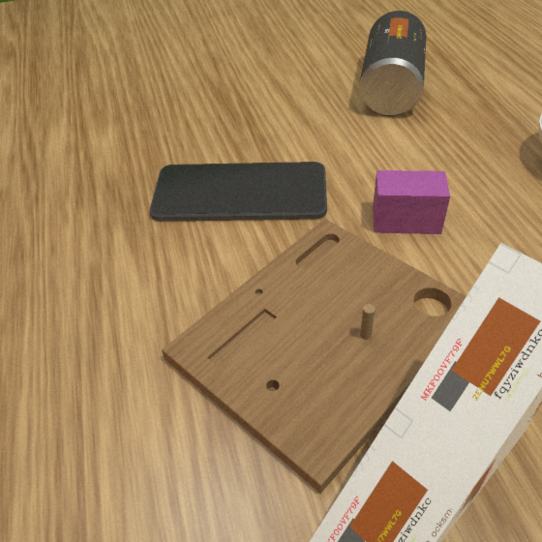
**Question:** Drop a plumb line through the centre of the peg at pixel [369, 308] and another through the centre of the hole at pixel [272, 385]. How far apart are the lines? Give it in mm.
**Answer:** 77

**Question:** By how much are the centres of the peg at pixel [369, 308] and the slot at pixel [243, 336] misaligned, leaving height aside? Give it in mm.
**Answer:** 87

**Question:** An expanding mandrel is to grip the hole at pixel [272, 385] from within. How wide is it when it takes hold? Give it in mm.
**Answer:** 9

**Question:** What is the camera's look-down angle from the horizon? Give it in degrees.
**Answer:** 47

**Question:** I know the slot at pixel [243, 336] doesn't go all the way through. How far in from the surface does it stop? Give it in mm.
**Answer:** 4

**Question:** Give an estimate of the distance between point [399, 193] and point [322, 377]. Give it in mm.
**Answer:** 172

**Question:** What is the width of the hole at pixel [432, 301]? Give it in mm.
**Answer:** 27

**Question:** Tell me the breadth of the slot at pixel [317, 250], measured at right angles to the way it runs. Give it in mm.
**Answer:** 14

